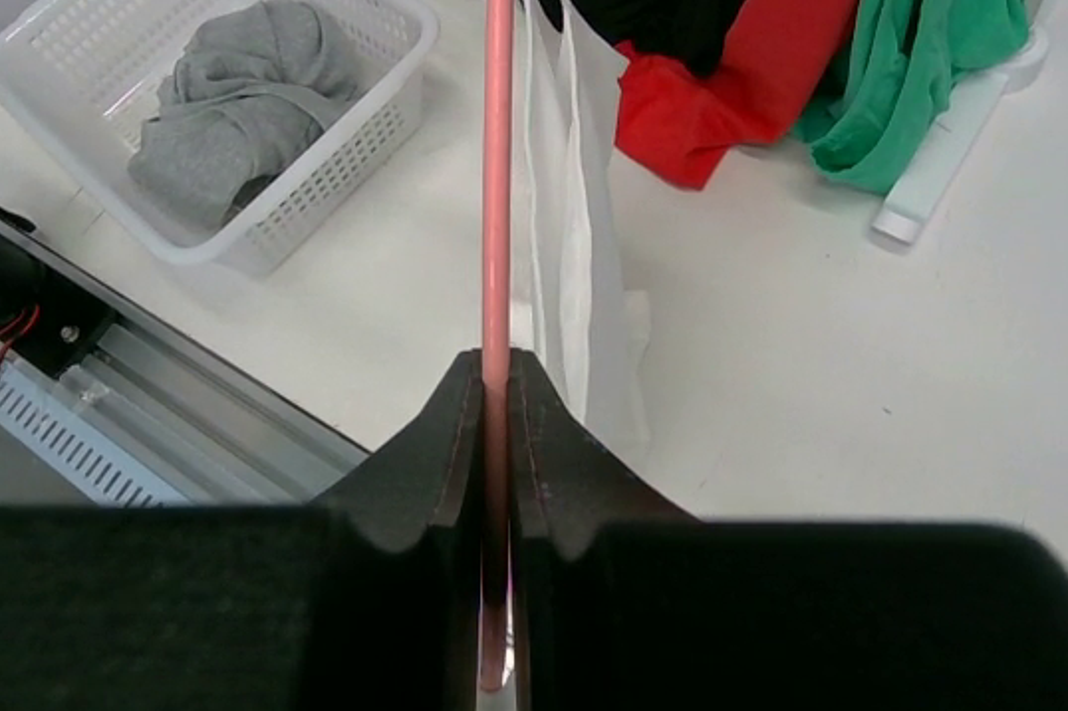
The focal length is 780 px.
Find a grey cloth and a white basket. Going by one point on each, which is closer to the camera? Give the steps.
Grey cloth: pixel (265, 78), depth ≈ 61.1 cm
White basket: pixel (78, 68), depth ≈ 69.8 cm
Comparison: 61.1 < 69.8
Closer to the camera: grey cloth
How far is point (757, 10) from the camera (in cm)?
47.3
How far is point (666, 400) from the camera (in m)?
0.509
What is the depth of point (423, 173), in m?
0.632
